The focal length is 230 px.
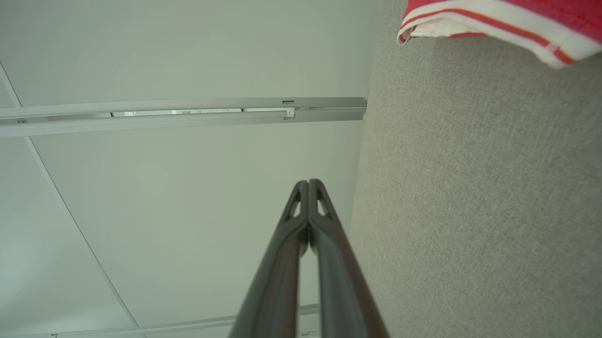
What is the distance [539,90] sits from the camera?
0.14m

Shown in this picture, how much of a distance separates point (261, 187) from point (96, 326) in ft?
2.76

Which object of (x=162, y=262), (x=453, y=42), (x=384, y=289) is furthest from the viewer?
(x=162, y=262)

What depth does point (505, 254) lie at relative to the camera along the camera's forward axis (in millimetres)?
167

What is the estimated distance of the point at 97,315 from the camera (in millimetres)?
803

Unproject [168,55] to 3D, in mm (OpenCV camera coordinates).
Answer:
(-322, -280, 554)

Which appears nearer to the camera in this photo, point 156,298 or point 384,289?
point 384,289

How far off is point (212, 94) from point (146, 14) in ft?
0.73

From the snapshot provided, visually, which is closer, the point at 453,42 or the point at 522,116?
the point at 522,116

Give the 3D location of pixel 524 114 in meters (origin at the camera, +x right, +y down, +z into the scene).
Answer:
(0.150, -0.037, 0.148)

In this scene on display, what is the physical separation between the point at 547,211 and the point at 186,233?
0.81m

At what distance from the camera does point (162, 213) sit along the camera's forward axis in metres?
0.69

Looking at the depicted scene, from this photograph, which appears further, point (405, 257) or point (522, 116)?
point (405, 257)

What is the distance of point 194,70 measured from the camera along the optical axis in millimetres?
574

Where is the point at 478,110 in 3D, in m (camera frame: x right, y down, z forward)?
(0.143, -0.048, 0.181)

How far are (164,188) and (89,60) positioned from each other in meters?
0.36

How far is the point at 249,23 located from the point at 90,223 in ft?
2.40

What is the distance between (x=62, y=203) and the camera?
2.069ft

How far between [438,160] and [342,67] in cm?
48.1

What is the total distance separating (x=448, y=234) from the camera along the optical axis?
8.65 inches

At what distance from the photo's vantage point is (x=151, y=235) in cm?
71.5

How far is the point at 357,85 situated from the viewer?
654 mm

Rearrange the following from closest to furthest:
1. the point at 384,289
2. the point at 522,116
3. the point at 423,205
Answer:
the point at 522,116 → the point at 423,205 → the point at 384,289
